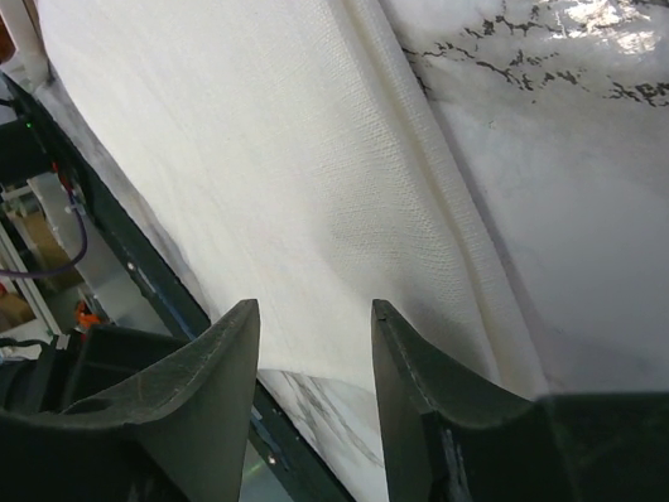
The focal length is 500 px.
Is the point at (1, 87) located more distant from the camera compared to the point at (279, 500)? (Y/N)

Y

From where this photo was taken, how far away is the point at (342, 401)? Reply in plain English.

I'd say 24.8 centimeters.

Does the point at (23, 112) appear closer to the camera than the point at (590, 294) in this picture? (Y/N)

N

Estimate depth: the point at (327, 86). Reply in plain English.

Somewhere near 13.7 centimeters.

Find the distance between the point at (545, 203) and the camera. Reply in plain English.

Close to 10.5 centimeters.

